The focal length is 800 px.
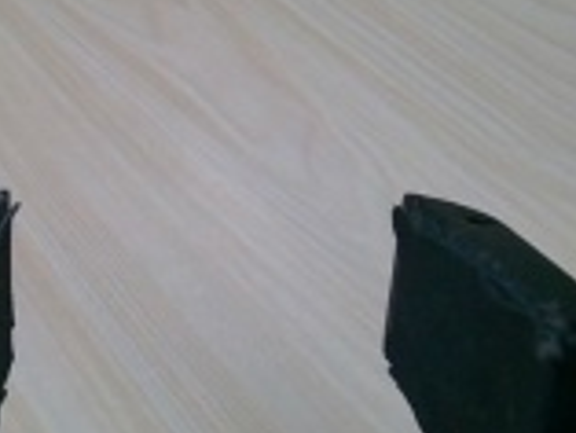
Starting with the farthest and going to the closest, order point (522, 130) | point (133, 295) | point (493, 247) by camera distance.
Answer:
point (522, 130) > point (133, 295) > point (493, 247)

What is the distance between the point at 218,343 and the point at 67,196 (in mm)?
83

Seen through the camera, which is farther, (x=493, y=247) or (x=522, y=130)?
(x=522, y=130)

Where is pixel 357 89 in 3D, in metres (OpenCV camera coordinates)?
(0.026, -0.050, 0.327)

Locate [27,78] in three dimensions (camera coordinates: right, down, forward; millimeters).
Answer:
(-112, -59, 329)

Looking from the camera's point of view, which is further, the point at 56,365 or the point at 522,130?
the point at 522,130

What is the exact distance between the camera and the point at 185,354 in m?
0.261

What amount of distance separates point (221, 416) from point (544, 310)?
7.19 inches

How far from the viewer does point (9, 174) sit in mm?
300

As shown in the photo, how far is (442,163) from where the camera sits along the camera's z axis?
307 millimetres

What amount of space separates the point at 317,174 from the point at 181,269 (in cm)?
6.3

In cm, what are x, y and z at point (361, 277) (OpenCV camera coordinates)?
(2.3, 2.0, 27.9)

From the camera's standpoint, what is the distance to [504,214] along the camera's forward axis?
0.296 meters

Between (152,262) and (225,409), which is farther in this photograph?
(152,262)

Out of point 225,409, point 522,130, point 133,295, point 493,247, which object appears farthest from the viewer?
point 522,130

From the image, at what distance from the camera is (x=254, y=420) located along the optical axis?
250mm

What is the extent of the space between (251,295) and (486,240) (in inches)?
7.28

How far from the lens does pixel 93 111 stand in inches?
12.55

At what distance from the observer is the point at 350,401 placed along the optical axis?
0.255 meters

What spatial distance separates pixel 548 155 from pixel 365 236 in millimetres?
75

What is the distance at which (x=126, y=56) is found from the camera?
33.7 cm

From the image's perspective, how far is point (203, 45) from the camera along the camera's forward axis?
0.341 m
